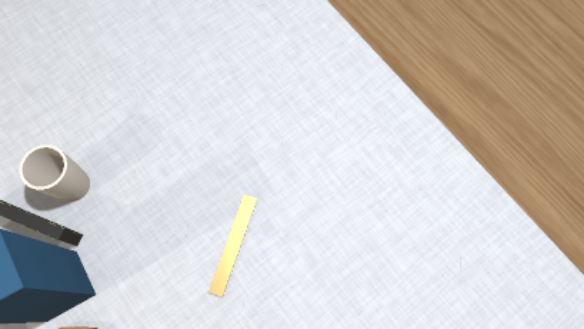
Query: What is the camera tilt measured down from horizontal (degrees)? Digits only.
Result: 73
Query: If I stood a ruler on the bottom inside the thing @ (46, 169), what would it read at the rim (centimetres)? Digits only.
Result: 7.3
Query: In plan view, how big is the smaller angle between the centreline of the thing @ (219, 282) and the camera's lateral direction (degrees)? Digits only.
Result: 72
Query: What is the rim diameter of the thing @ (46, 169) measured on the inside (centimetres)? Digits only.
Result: 4.4
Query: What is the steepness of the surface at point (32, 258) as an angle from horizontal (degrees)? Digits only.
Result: 90
